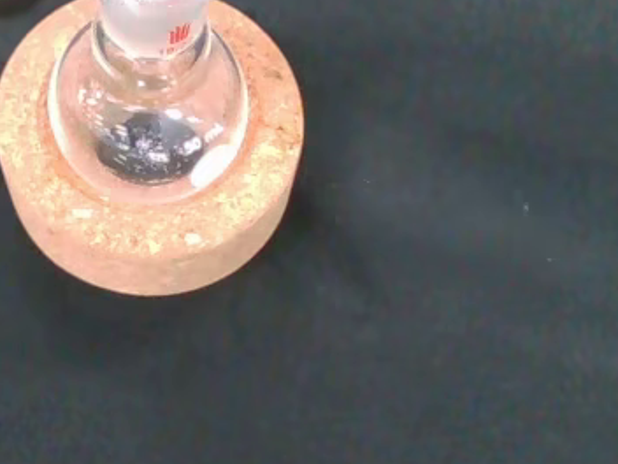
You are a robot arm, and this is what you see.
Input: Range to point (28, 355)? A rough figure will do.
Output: Maybe 27 cm.
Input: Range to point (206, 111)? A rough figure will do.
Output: Maybe 26 cm.
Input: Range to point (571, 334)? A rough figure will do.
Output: Maybe 30 cm.
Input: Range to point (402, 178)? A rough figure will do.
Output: Maybe 31 cm.
